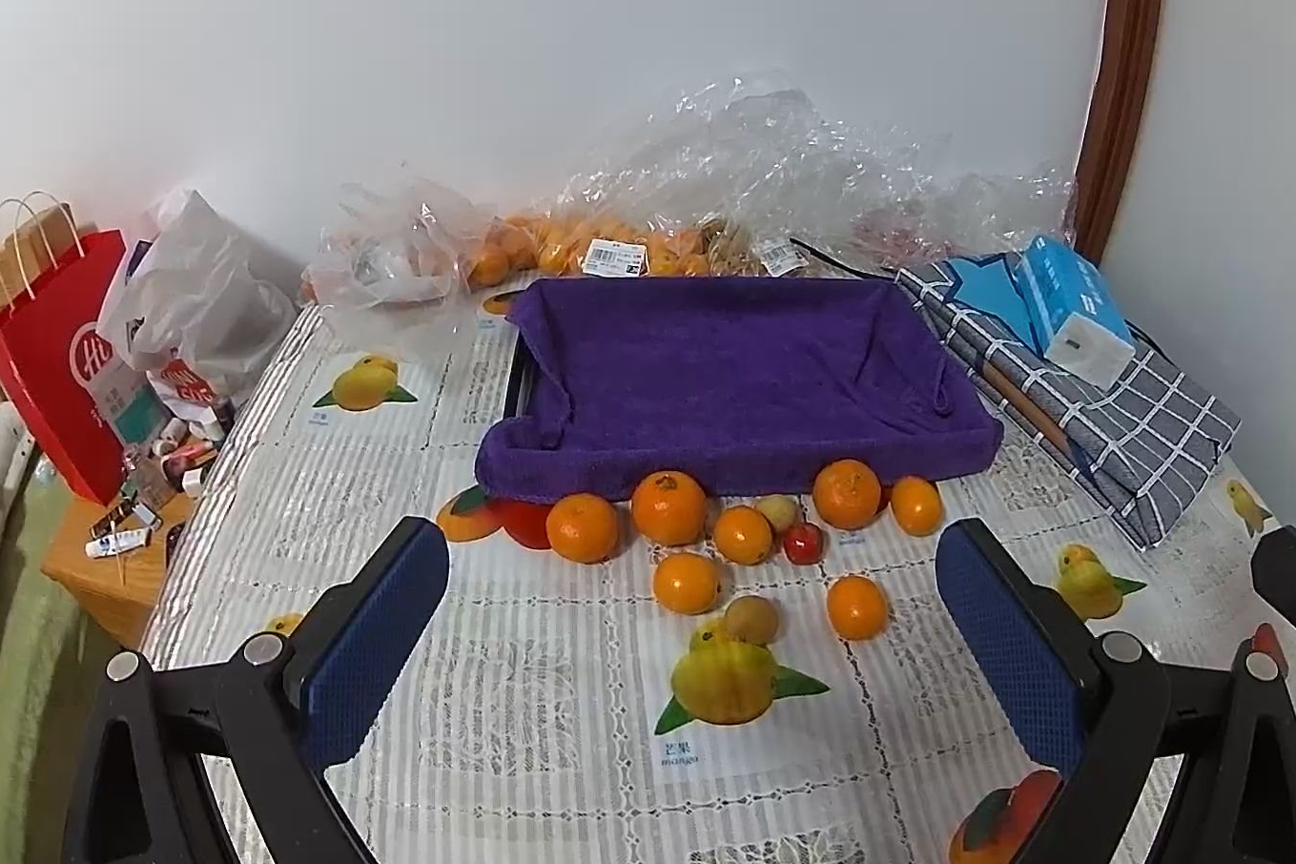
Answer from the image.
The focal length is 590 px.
Against the bag @ (192, 318), is the large orange @ (849, 495) down or up in the picture?
Down.
What should the robot do to move the bag @ (192, 318) to where the purple towel @ (738, 383) is? Give the distances along the camera's left/right, up/down and forward/back. Give it in cm.
Right 54.5 centimeters, down 5.9 centimeters, forward 0.7 centimeters.
Going by the photo, to move the large orange @ (849, 495) to where the bag @ (192, 318) is, would you go right or left?
Left.
Is the width of the large orange @ (849, 495) smaller than 2.2 centimeters? (yes/no)
No.
